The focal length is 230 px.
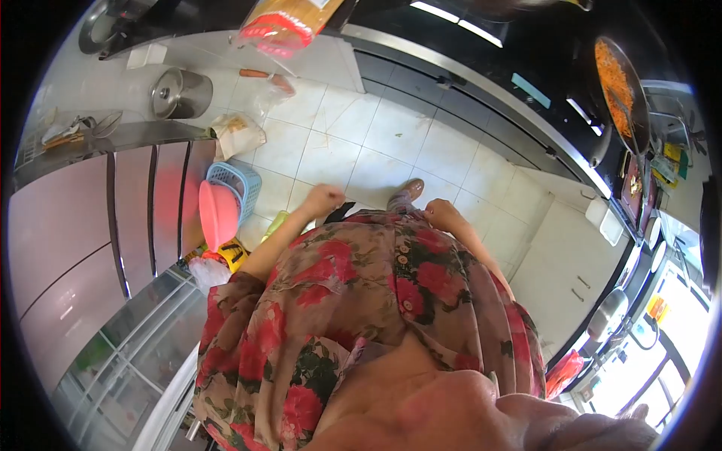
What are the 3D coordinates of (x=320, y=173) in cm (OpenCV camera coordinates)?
(-24.4, -33.7, 124.3)

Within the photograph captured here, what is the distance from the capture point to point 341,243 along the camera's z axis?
0.970ft

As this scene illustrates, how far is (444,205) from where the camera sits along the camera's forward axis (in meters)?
0.50

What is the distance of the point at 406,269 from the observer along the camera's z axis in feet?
0.91

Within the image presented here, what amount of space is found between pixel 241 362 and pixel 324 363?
77 millimetres

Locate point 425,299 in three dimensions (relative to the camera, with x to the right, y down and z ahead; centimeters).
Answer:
(7.1, 7.5, 25.4)

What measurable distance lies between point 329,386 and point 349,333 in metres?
0.07

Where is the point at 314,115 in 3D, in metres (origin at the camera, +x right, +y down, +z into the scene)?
(-0.268, -0.642, 1.114)

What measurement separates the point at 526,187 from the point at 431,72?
1.08m

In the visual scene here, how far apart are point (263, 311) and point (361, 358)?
4.19 inches

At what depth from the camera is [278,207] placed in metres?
1.32

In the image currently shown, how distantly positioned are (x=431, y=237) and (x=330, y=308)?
186 mm

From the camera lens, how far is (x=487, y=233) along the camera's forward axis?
1.25 metres

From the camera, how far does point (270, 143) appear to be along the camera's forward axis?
116.5cm

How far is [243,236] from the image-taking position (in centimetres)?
138.8

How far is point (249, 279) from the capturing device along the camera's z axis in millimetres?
343

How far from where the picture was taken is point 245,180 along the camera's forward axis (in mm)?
1032

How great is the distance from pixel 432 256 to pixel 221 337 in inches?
10.88
